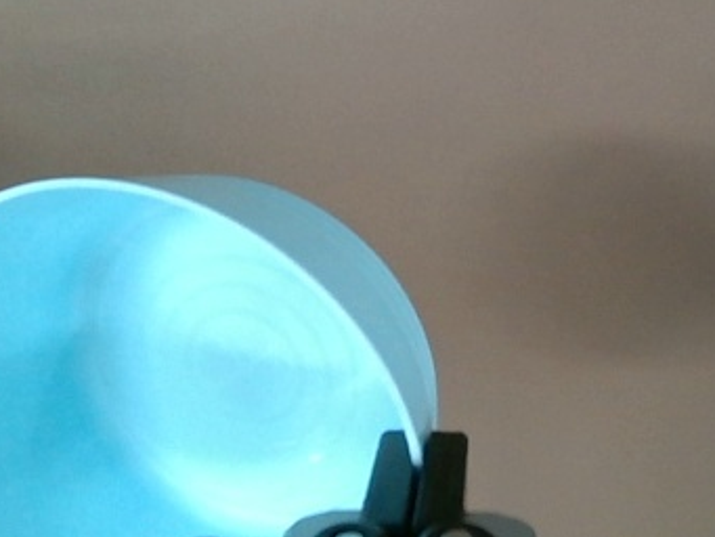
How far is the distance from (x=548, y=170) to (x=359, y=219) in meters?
0.113

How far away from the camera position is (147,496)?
0.709 ft

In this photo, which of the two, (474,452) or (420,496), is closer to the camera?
(420,496)

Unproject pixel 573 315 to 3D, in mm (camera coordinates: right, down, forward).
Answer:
(124, 27, 457)

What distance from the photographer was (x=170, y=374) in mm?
212

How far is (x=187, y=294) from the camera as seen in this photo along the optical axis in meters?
0.204

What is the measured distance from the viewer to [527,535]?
134 mm

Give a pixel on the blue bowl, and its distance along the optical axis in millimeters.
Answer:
[139, 403], 216 millimeters

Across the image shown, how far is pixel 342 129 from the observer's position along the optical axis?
45.5cm

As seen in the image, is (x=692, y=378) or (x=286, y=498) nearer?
(x=286, y=498)

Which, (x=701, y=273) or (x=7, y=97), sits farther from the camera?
(x=7, y=97)

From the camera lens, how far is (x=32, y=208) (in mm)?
176

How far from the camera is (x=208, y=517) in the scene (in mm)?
218

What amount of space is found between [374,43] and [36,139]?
0.728ft

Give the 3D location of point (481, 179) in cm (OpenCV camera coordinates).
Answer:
(6.9, -4.9, 44.3)

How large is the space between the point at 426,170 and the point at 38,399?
11.05 inches

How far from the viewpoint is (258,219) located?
0.154m

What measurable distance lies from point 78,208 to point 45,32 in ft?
1.141
